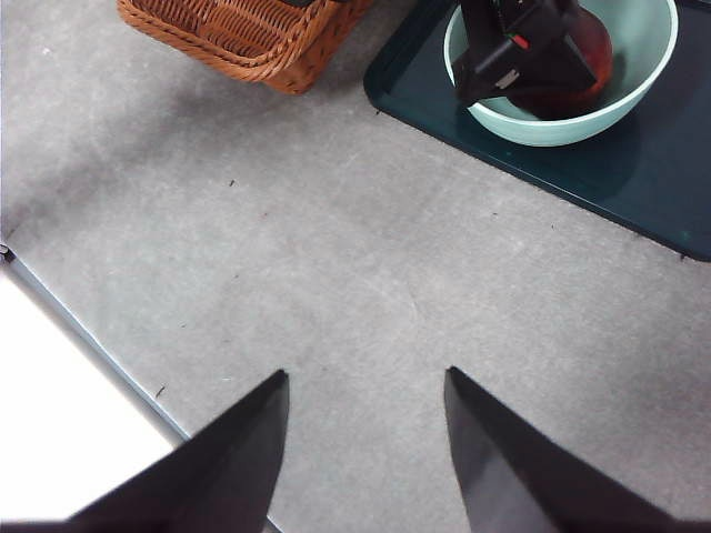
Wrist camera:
left or right of the jaws: the dark tray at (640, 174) right
left or right of the jaws: the teal bowl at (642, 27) right
left or right of the jaws: the basket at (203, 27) left
How far forward along the tool axis does the dark tray sit relative to the gripper's fingertips? 18.7 cm
In the wrist camera, up or down from the end effector centerline, how far is the teal bowl? 9.5 cm up
in my own camera frame should I move up or down so I'm pointing straight at the basket up
